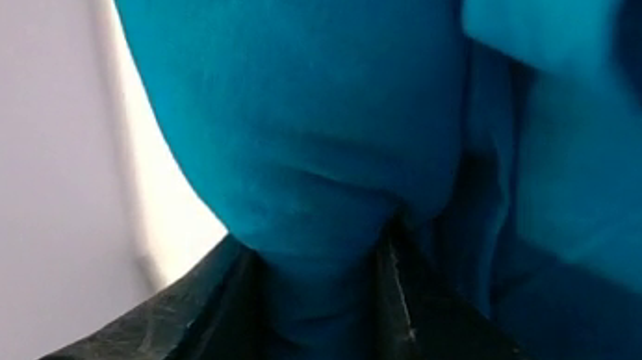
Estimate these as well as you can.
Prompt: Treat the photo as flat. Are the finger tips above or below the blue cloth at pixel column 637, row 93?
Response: below

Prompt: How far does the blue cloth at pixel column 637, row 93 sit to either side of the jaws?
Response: right 4.1 centimetres

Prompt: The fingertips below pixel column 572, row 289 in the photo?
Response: no

